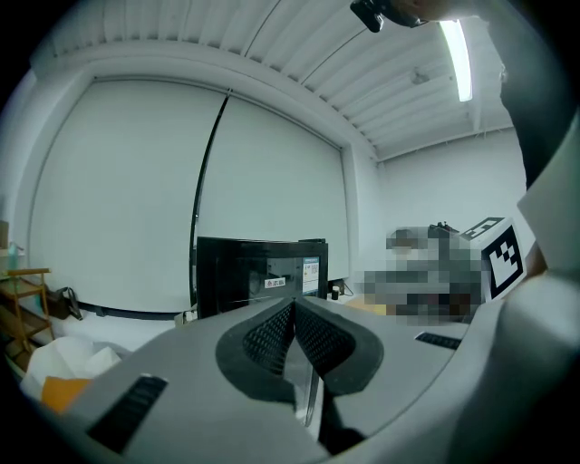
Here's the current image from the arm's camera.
From the look of it, the spot at pixel (215, 115) is ninety-three centimetres from the camera.
Of the spot at pixel (191, 133) and the spot at pixel (289, 108), the shallower in depth is the spot at pixel (191, 133).
The spot at pixel (265, 190) appears at a camera distance of one hundred twenty-one centimetres.
Between the spot at pixel (332, 217) and the spot at pixel (236, 149), the more distant from the lens is the spot at pixel (332, 217).
Looking through the camera, the spot at pixel (350, 149) is about one hundred eighty-two centimetres away.
